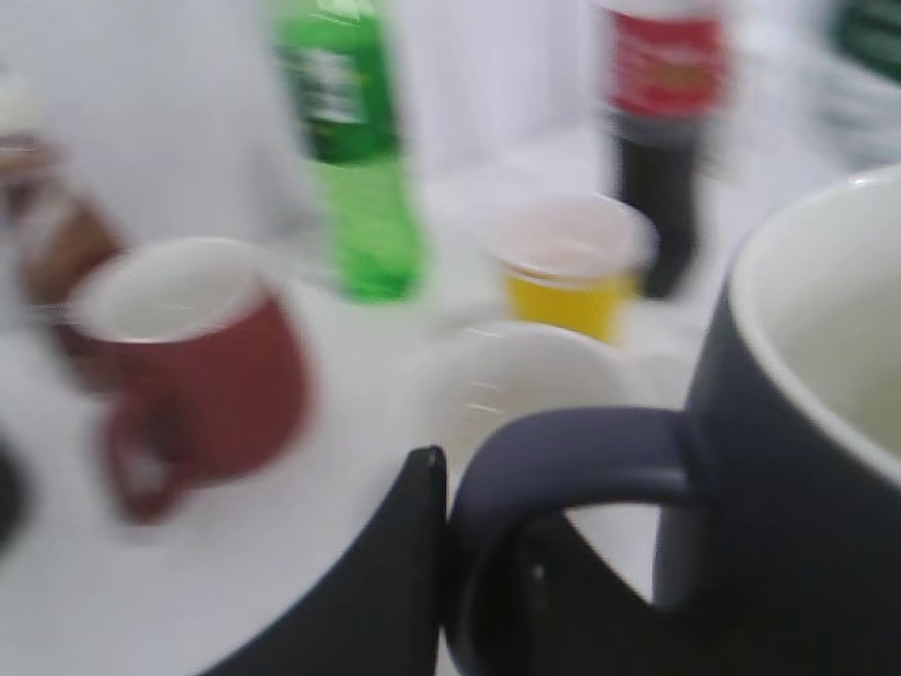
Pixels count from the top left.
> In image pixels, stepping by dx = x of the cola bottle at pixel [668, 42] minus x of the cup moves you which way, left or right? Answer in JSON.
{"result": "right"}
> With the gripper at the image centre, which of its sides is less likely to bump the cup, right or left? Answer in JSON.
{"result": "right"}
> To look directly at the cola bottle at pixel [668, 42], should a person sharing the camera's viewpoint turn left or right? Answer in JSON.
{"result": "right"}
